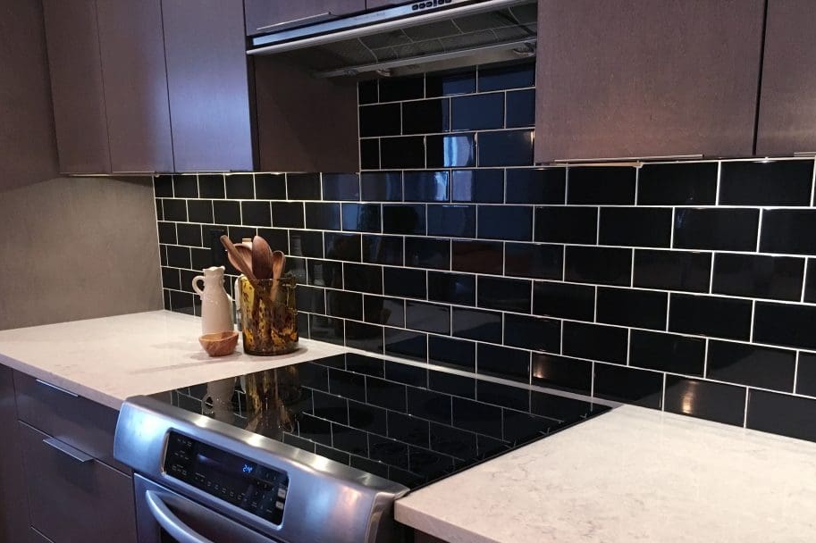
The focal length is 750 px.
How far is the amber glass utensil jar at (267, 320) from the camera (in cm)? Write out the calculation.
Opposite edges: (267, 281), (267, 356)
Actual size: about 20.6 cm
Size in pixels = 356 - 281 = 75 px
Distance = focal length * actual size / size in pixels = 750 * 20.6 / 75 = 206.0 cm
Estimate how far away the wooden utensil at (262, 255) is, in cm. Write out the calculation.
Opposite edges: (261, 236), (261, 279)
Actual size: about 11.7 cm
Size in pixels = 279 - 236 = 43 px
Distance = focal length * actual size / size in pixels = 750 * 11.7 / 43 = 204.1 cm
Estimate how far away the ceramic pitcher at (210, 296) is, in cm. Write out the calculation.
Opposite edges: (207, 268), (219, 334)
Actual size: about 19.3 cm
Size in pixels = sqrt((219 - 207)^2 + (334 - 268)^2) = 67 px
Distance = focal length * actual size / size in pixels = 750 * 19.3 / 67 = 216.0 cm
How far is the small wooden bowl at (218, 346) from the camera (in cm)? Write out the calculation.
Opposite edges: (199, 341), (238, 337)
Actual size: about 10.9 cm
Size in pixels = sqrt((238 - 199)^2 + (341 - 337)^2) = 39 px
Distance = focal length * actual size / size in pixels = 750 * 10.9 / 39 = 209.6 cm
